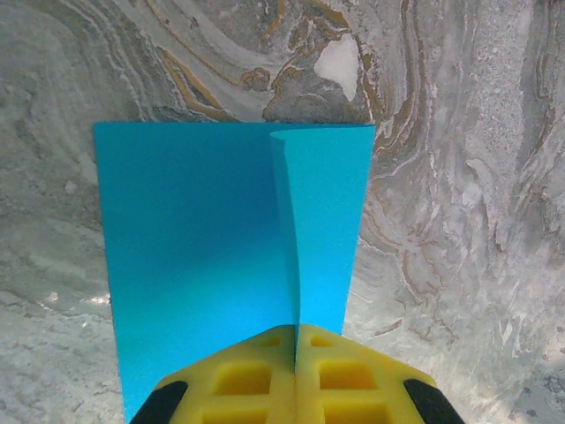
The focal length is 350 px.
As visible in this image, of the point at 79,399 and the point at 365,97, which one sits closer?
the point at 79,399

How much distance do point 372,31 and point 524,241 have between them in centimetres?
25.9

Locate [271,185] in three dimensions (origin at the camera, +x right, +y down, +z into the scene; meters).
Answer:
(-0.005, -0.008, 0.111)

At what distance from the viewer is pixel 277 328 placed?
86 mm

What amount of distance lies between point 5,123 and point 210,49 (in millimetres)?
49

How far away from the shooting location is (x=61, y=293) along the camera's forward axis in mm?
89

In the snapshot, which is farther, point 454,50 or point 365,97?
point 454,50

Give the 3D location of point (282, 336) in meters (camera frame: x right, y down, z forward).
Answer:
(-0.001, 0.029, 0.081)

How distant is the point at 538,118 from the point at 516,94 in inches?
1.78

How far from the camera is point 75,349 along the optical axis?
96 mm

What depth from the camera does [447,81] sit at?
0.155 meters

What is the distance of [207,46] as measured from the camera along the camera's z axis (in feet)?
0.294

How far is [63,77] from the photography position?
0.244ft

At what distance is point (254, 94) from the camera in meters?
0.102

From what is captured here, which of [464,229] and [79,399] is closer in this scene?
[79,399]

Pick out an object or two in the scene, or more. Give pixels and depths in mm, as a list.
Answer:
- paper plane (194, 238): 102 mm
- table (478, 177): 203 mm

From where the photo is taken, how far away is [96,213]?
0.088 m

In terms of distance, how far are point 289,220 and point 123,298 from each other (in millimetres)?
56
